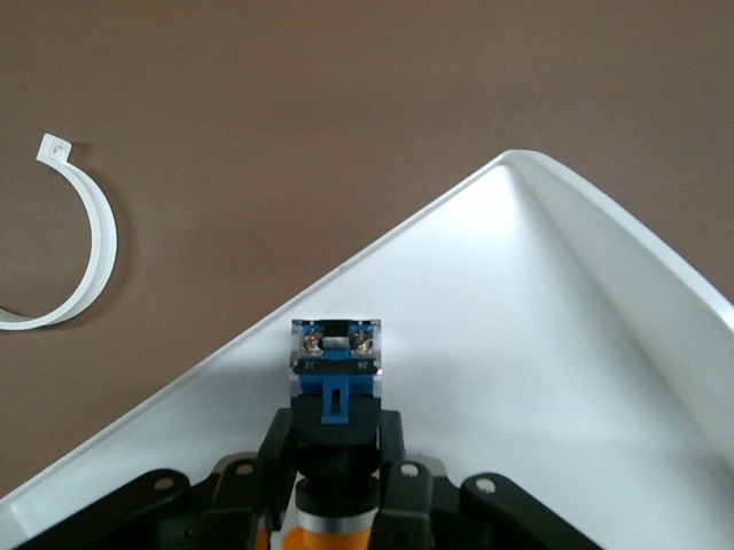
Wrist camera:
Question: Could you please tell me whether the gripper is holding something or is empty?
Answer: Holding something

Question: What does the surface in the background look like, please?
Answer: A plain brown surface

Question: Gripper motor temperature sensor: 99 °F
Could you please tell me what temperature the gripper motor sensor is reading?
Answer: 99 °F

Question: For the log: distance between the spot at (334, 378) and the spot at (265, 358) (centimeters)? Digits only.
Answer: 4.9

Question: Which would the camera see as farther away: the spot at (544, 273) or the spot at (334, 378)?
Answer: spot at (544, 273)

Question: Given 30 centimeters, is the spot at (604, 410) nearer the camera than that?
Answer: Yes

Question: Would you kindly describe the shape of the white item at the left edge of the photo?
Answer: It is a curved band, like an open ring or the letter C.

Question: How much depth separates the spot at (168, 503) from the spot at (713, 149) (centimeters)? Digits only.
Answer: 26.4

